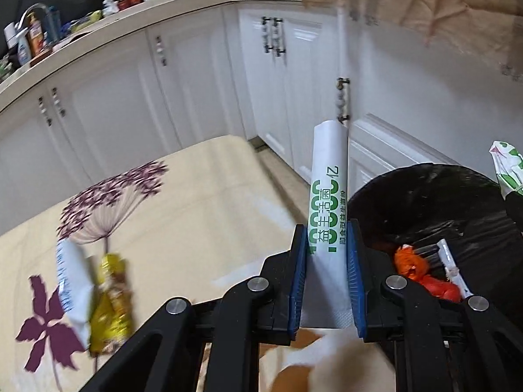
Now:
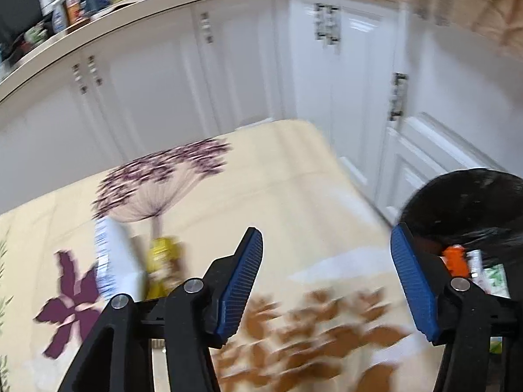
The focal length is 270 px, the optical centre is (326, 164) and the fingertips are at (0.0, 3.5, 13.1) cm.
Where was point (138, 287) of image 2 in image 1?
[89, 299]
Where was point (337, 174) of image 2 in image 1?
[262, 184]
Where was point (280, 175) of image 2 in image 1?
[209, 190]
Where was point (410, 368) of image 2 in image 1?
[326, 369]
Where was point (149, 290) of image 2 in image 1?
[99, 301]
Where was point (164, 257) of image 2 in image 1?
[107, 271]
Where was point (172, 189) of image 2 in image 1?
[120, 211]
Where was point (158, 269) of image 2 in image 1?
[103, 281]
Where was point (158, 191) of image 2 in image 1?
[109, 213]
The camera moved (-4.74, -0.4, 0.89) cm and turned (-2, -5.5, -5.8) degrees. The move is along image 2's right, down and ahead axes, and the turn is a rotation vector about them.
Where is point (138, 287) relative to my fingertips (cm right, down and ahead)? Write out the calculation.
Same point in image 1: (89, 299)
Lens distortion: too large to triangulate
Estimated depth ≈ 13.2 cm
Right of the camera ≈ -12.4 cm
Down from the camera ≈ 8.1 cm
From the fingertips = (right, down, depth) - fingertips = (-12.4, 8.1, 13.2) - (0.0, 3.5, 13.1) = (-12.4, 4.6, 0.1) cm
Would the fingertips close on that exact spot? no
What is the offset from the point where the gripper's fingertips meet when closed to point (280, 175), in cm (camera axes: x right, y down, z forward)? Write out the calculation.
Same point in image 1: (209, 190)
Lens distortion: too large to triangulate
Estimated depth ≈ 23.7 cm
Right of the camera = (x - centre x) * depth / focal length = (280 - 326) * 23.7 / 270 = -4.0 cm
Down from the camera = (y - centre y) * depth / focal length = (175 - 164) * 23.7 / 270 = 1.0 cm
From the fingertips = (right, down, depth) - fingertips = (-4.0, 1.0, 23.7) - (0.0, 3.5, 13.1) = (-4.0, -2.5, 10.6) cm
Would the fingertips close on that exact spot? no
